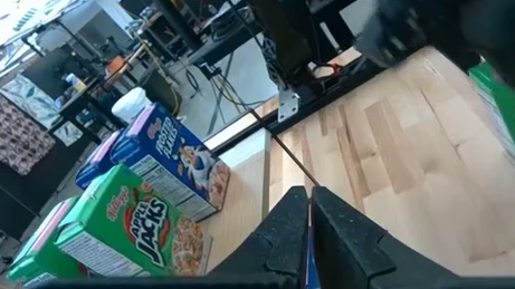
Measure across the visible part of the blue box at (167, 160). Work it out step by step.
Real size ≈ 12.8 cm
Endpoints: (130, 126), (221, 209)
Size in pixels = √((221 − 130)² + (209 − 126)²) = 123 px
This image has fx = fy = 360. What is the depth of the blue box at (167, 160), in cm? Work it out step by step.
Depth = focal length × real size / size in pixels = 360 × 12.8 / 123 = 37.5 cm
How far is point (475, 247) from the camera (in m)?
0.348
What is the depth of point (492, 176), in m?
0.390
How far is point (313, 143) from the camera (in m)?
0.658
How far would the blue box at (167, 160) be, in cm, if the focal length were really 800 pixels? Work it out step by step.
Depth = focal length × real size / size in pixels = 800 × 12.8 / 123 = 83.3 cm
